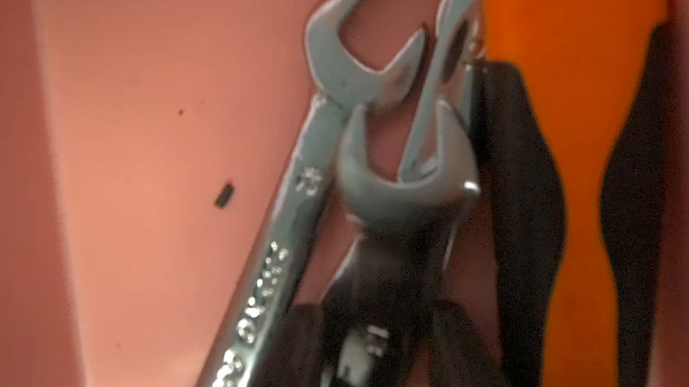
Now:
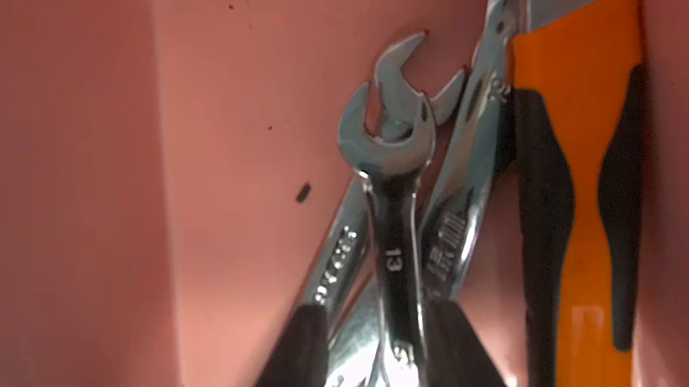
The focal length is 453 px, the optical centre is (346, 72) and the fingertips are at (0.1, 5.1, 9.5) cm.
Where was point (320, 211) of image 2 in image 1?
[246, 220]
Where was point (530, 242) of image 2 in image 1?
[507, 274]
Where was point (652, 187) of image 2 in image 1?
[677, 200]
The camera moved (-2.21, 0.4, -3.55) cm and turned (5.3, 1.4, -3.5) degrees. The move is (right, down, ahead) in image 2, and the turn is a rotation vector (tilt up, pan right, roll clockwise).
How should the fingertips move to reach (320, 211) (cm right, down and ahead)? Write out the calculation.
In image 1: (246, 220)
Lens distortion: small
Corrected for the turn = (246, 220) rotated by (-5.3, -1.4, 3.5) degrees = (220, 262)
Disparity in x = 220 − 320 = -100 px
Pixels from centre = 220 − 346 = -126 px
Depth = (focal length × move right − pixels from centre × move ahead) / disparity = (453 × (-2.21) − (-126) × (-3.55)) / (-100) = (-1001.13 − 447.3) / (-100) = -1448.43 / (-100) = 14.5 cm
Right of the camera ≈ -0.8 cm
Down from the camera ≈ 4.2 cm
Offset = (right, down, depth) − fingertips = (-0.8, 4.2, 14.5) − (0.1, 5.1, 9.5) = (-0.9, -0.9, 5.0) cm
Between the fingers? no
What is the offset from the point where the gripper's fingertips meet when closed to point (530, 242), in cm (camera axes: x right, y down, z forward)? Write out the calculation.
In image 1: (507, 274)
Lens distortion: small
Corrected for the turn = (507, 274) rotated by (-5.3, -1.4, 3.5) degrees = (488, 334)
Disparity in y = 334 − 242 = 92 px
Pixels from centre = 334 − 72 = 262 px
Depth = (focal length × move down − pixels from centre × move ahead) / disparity = (453 × 0.4 − 262 × (-3.55)) / 92 = (181.2 − (-930.1)) / 92 = 1111.3 / 92 = 12.1 cm
Right of the camera ≈ 4.9 cm
Down from the camera ≈ 4.3 cm
Offset = (right, down, depth) − fingertips = (4.9, 4.3, 12.1) − (0.1, 5.1, 9.5) = (4.8, -0.8, 2.6) cm
Between the fingers? no
